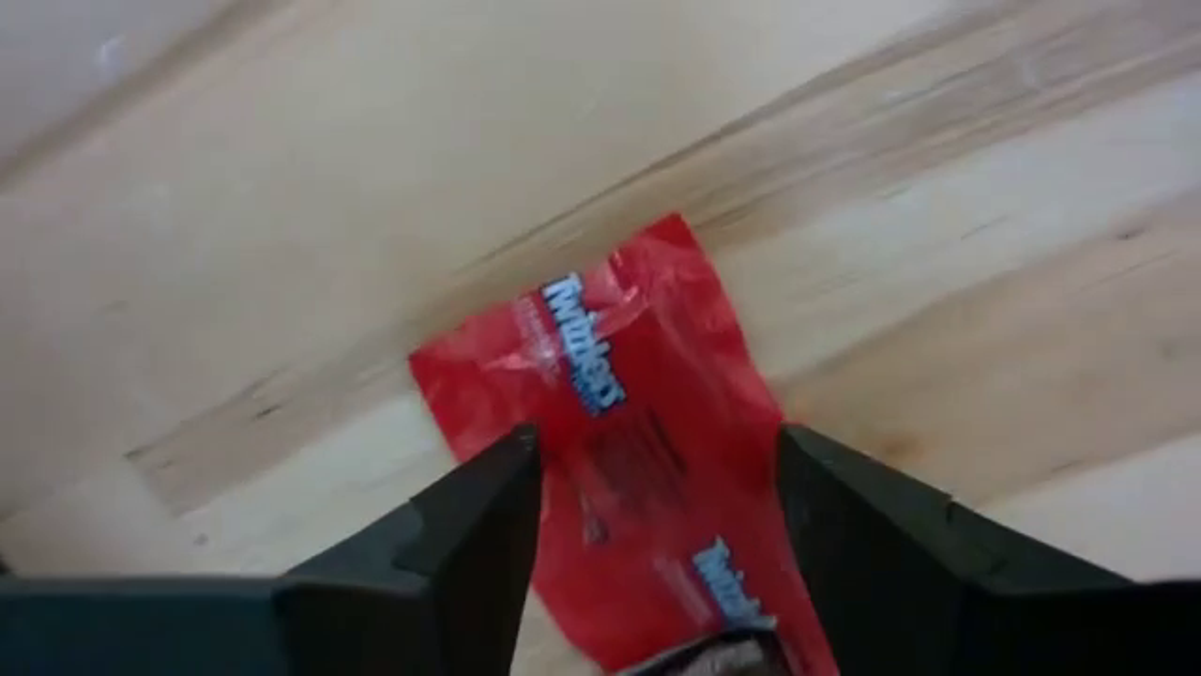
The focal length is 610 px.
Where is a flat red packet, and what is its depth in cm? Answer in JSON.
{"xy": [629, 451], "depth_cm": 11.2}
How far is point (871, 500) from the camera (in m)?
0.075
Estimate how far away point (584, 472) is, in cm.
11.4
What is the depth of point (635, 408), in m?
0.110
